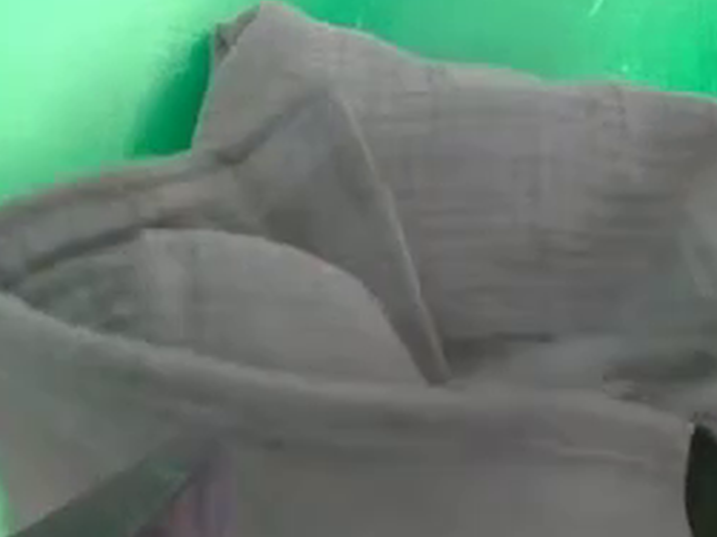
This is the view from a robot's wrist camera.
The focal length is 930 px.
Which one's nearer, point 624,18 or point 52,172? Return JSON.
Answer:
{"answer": "point 52,172"}
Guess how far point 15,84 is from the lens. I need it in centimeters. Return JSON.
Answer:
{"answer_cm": 25.6}
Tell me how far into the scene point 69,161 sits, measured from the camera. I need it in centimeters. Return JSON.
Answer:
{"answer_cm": 26.3}
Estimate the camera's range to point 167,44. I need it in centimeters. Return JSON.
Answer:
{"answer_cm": 27.6}
